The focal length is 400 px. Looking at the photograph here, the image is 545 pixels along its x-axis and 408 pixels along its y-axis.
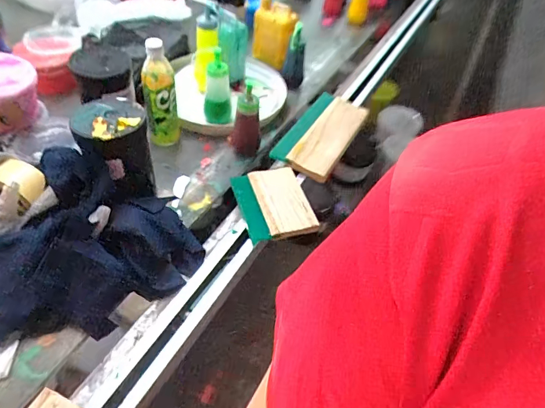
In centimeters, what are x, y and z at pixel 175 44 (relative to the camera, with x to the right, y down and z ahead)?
(-23.0, -38.0, 96.0)

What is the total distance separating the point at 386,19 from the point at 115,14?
2.653 ft

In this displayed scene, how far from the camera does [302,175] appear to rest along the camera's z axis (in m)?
0.766

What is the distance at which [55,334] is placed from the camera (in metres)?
0.546

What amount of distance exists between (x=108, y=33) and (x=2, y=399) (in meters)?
0.664

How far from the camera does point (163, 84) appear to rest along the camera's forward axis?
716mm

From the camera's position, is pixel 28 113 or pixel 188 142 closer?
pixel 28 113

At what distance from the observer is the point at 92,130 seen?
578 mm

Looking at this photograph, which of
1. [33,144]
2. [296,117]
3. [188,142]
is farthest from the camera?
[296,117]

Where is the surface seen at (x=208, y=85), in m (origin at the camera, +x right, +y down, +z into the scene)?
(-0.131, -0.242, 0.824)

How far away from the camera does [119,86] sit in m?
0.725

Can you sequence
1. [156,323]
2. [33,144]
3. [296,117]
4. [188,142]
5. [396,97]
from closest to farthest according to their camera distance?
[156,323]
[33,144]
[188,142]
[296,117]
[396,97]

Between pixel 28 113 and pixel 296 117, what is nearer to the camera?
pixel 28 113

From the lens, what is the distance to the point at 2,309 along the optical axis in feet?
1.772

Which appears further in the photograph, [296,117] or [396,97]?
[396,97]

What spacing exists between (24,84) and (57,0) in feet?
1.698

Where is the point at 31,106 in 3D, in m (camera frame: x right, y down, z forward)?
(-0.408, -0.164, 0.681)

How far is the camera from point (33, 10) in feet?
3.459

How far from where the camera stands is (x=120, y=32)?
816 millimetres

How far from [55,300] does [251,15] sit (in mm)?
847

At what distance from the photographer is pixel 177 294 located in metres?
0.607

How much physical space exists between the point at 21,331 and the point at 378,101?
1360mm

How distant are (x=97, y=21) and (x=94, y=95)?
47.1cm
